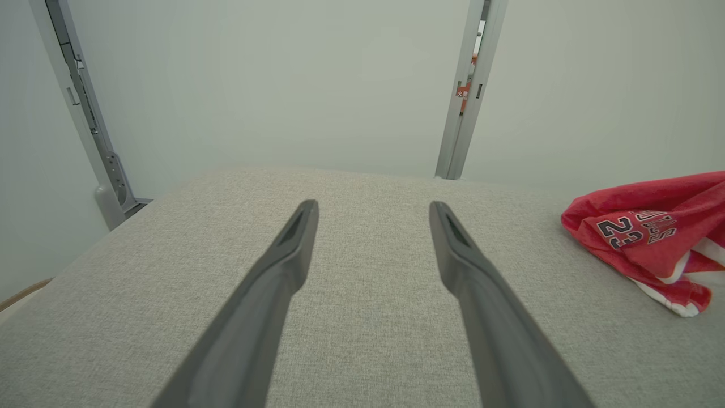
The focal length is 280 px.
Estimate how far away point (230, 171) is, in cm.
47.6
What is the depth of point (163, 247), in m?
0.297
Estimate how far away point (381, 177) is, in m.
0.472
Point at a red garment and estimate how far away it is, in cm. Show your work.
Position in the image: (648, 224)
Edge pixels: (641, 182), (657, 300)
Size in pixels = sqrt((657 - 641)^2 + (300 - 182)^2) = 119 px
Physical size ≈ 11.9 cm
Depth = focal length * physical size / size in pixels = 280 * 11.9 / 119 = 28.0 cm
